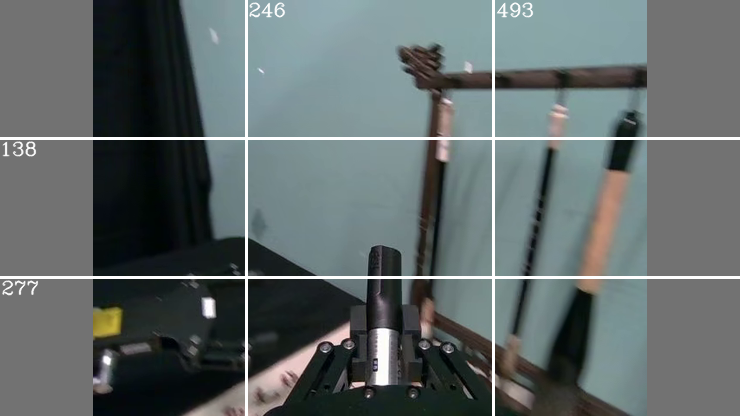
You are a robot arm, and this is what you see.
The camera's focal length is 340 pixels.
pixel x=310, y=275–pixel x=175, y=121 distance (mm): 531
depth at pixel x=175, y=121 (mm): 810
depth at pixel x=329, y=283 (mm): 580
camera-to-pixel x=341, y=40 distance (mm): 480
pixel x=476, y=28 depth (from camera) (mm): 361
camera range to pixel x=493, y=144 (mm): 371
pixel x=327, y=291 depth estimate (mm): 557
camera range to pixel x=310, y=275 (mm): 600
